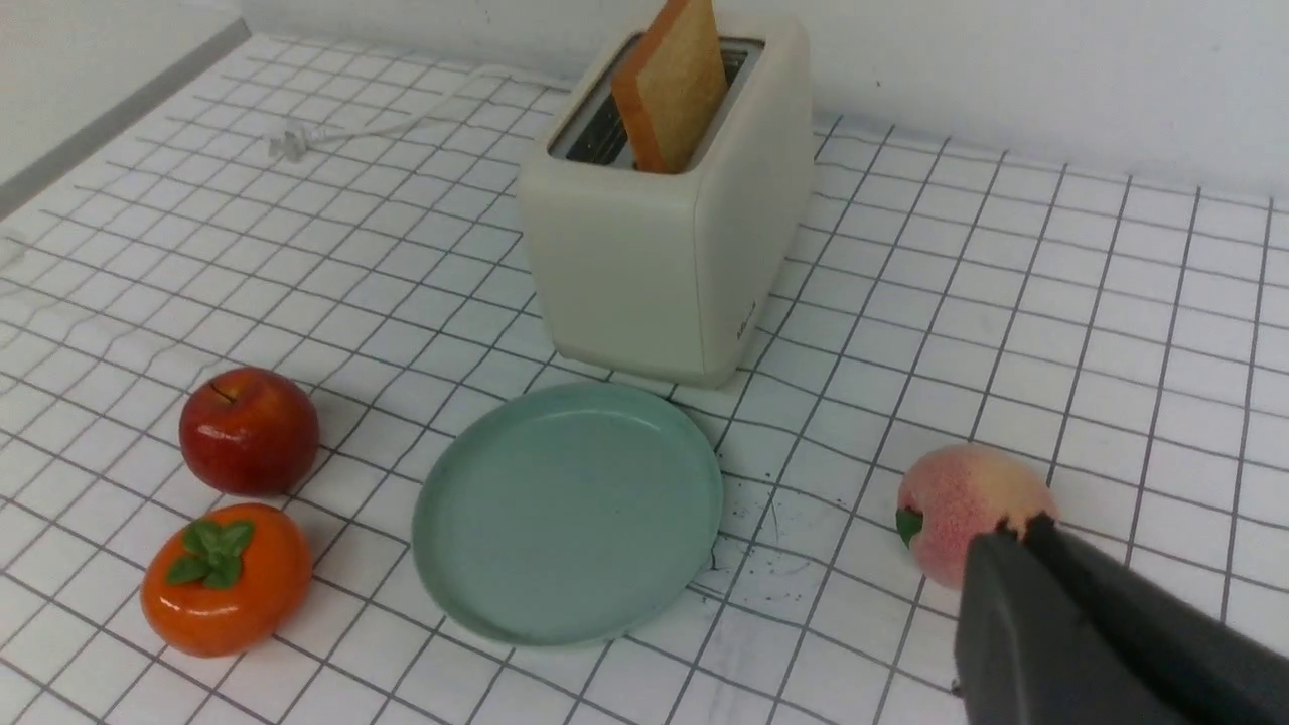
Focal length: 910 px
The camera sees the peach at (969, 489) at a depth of 45.8 cm.
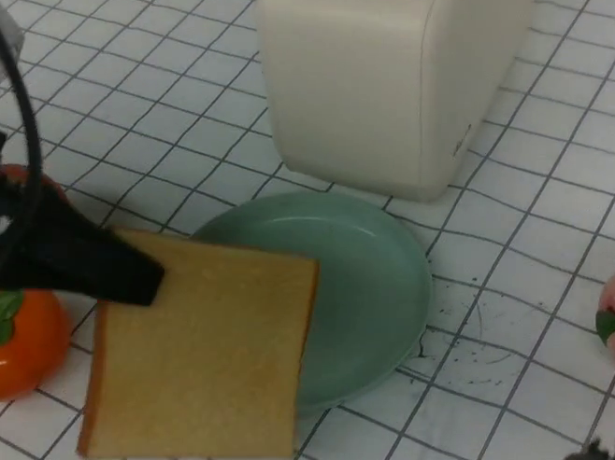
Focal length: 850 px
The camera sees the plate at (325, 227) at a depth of 61.8 cm.
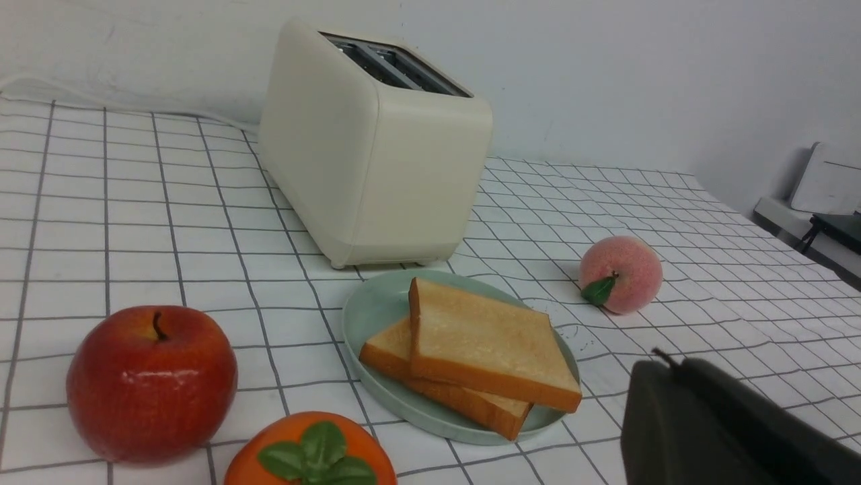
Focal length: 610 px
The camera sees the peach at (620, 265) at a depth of 57.0 cm.
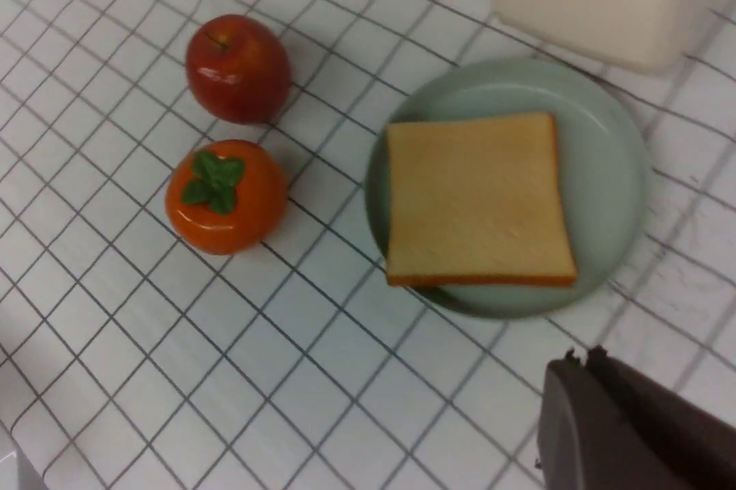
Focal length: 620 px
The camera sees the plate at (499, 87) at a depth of 46.2 cm.
